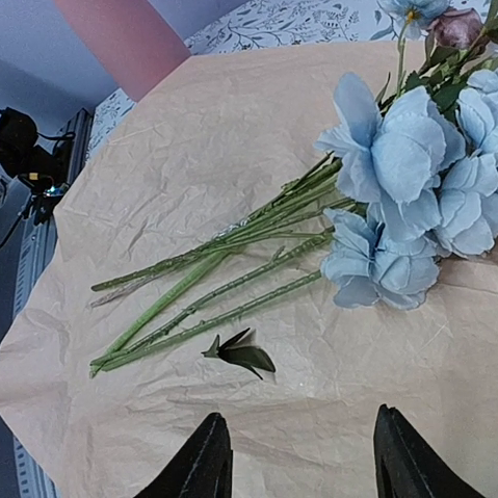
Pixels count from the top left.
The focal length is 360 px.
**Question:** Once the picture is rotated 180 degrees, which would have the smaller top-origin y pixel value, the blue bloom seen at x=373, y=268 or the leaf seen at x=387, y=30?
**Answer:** the blue bloom

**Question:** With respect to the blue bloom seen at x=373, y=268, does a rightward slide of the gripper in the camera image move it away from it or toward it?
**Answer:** toward it

